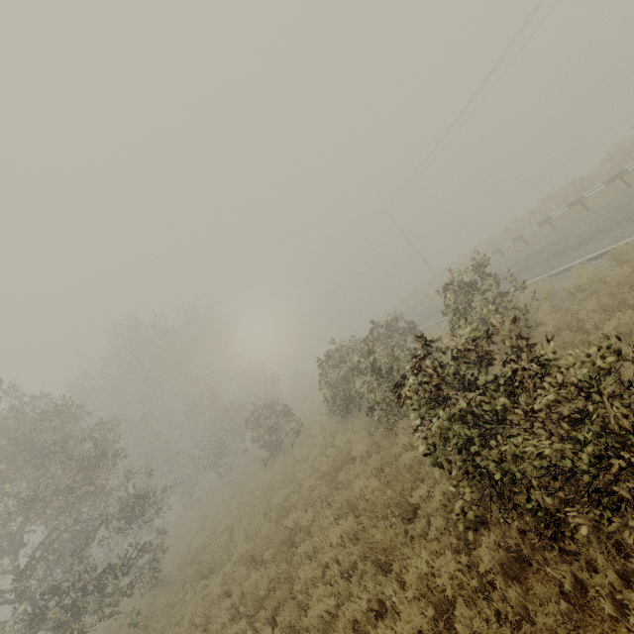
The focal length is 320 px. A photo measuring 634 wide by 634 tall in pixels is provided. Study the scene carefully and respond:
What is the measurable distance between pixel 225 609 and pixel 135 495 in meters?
5.83

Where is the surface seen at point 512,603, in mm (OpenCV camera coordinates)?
(2271, 3329, 3680)

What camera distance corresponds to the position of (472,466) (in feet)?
14.7

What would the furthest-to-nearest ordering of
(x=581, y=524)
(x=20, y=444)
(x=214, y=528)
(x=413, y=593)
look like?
(x=214, y=528)
(x=20, y=444)
(x=413, y=593)
(x=581, y=524)

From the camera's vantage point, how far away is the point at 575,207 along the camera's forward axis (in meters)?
18.9

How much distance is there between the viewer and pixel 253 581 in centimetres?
813

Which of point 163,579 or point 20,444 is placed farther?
point 163,579

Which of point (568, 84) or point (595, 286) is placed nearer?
point (595, 286)

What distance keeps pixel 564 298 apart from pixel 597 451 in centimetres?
886

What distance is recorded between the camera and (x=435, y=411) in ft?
17.2

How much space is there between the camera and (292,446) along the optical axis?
19.6m

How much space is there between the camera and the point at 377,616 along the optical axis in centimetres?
525

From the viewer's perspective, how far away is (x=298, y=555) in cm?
777

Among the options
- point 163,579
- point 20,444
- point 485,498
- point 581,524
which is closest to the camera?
point 581,524

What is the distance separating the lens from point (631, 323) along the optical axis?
6.31m

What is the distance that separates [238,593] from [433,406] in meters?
7.94

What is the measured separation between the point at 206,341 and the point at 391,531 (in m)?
34.9

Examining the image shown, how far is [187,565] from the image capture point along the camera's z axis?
1313 centimetres

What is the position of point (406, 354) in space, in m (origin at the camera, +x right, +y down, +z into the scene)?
(3.07, 1.27, 10.84)

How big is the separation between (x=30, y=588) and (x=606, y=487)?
1575 centimetres

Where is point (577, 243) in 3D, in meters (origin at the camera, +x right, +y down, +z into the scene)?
(10.73, -3.05, 13.09)

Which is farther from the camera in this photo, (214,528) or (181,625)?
(214,528)
